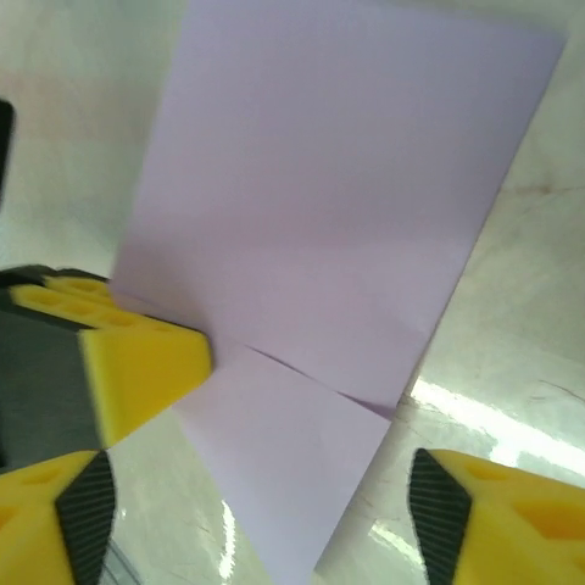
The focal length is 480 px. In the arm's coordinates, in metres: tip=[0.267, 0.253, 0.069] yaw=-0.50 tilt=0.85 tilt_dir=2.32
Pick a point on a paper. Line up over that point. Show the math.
Paper: pixel (336, 139)
Where the gripper would land: (428, 381)
Gap right in the picture: about -0.032 m
Gap up in the picture: about 0.068 m
Picture right, in the arm's axes = (cos(yaw), sin(yaw)) = (cos(-0.50), sin(-0.50)) = (0.878, -0.479)
Picture up, in the arm's axes = (-sin(yaw), cos(yaw)) = (0.479, 0.878)
Move = gap right * picture right + gap up * picture up = -0.032 * (0.878, -0.479) + 0.068 * (0.479, 0.878) = (0.004, 0.075) m
Target = tip + move = (0.267, 0.253) + (0.004, 0.075) = (0.271, 0.328) m
Distance to move = sqrt(0.004^2 + 0.075^2) = 0.075 m
Lined up before the move (within 0.02 m)? 0.075 >= 0.02, so no
